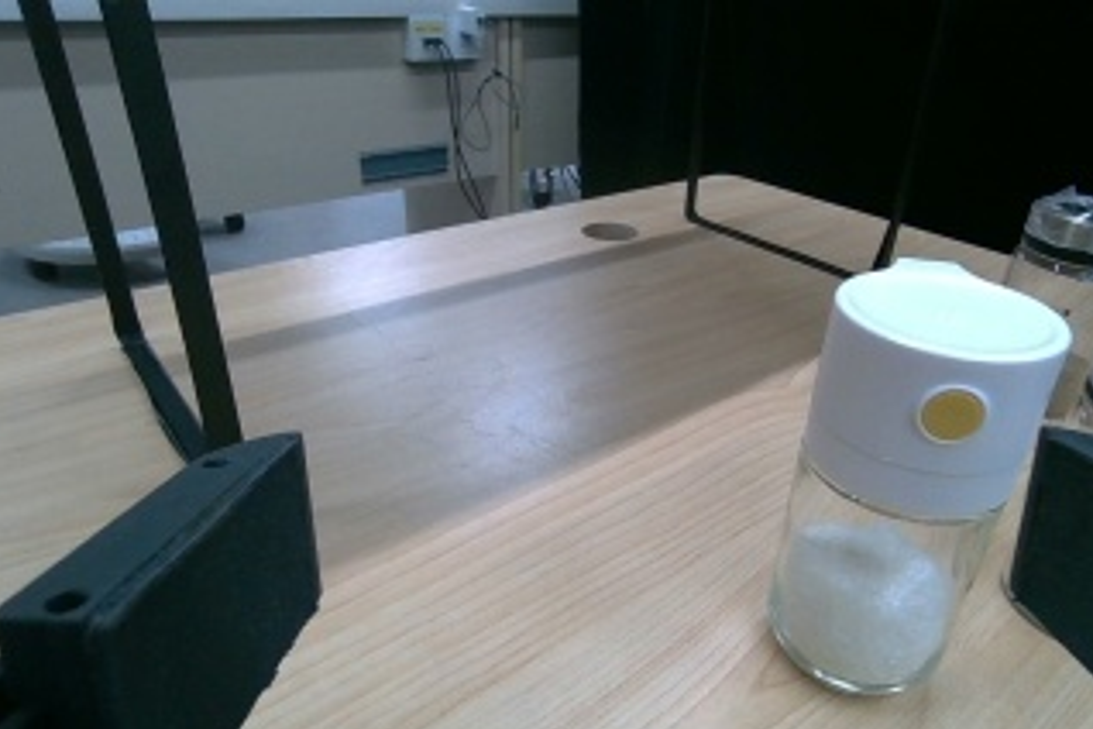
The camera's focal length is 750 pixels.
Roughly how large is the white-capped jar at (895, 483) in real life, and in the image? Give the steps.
Actual span ≈ 14.6 cm
Edge pixels: (827, 681), (969, 272)
Span in the image = √((969 - 827)² + (681 - 272)²) = 433 px
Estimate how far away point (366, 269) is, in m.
0.612
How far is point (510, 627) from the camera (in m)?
0.293
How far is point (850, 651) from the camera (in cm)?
25.5
